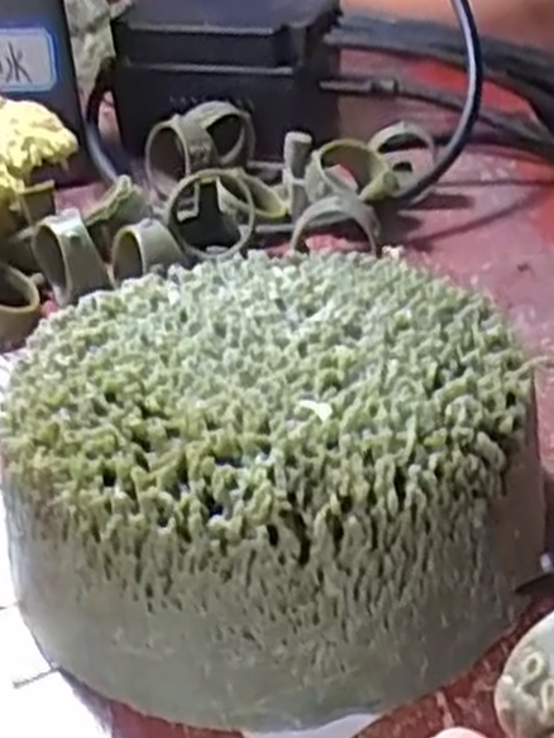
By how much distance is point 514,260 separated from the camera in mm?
320

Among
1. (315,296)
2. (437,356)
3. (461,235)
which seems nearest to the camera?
(437,356)

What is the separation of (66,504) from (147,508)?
0.052 feet

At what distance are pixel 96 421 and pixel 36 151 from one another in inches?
7.39

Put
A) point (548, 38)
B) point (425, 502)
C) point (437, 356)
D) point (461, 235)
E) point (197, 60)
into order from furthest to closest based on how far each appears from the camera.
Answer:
point (548, 38)
point (197, 60)
point (461, 235)
point (437, 356)
point (425, 502)

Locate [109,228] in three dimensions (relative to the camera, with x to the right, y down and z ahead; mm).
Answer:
(-52, -44, 321)

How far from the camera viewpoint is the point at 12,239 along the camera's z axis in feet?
1.027

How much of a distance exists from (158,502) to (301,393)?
1.35 inches

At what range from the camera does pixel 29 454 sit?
17.7cm

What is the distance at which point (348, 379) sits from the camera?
183mm

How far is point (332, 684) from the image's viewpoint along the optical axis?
167 millimetres

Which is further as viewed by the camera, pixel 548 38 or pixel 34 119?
pixel 548 38

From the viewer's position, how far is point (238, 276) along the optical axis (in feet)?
0.740

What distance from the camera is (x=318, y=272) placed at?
221 millimetres

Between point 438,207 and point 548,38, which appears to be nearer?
point 438,207

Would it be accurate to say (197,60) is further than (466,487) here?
Yes

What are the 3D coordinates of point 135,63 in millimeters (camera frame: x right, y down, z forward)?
(-53, -114, 392)

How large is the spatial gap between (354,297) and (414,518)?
0.059 meters

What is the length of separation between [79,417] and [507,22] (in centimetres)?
35.5

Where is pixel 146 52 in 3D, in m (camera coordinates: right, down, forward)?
(-0.049, -0.117, 0.390)

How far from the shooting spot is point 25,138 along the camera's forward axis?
1.112 ft

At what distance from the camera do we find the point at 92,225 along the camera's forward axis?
32.1 centimetres

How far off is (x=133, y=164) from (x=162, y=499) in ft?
0.911
